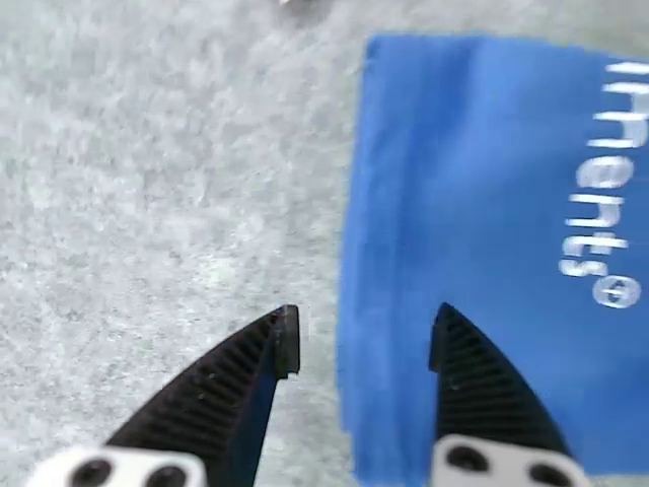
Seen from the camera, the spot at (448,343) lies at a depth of 11.1 cm.
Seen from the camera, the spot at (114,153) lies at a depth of 16.3 cm.
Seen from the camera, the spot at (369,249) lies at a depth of 16.7 cm.
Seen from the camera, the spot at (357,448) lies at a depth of 18.6 cm.
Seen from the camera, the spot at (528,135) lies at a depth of 15.7 cm.
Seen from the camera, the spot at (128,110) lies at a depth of 16.0 cm.
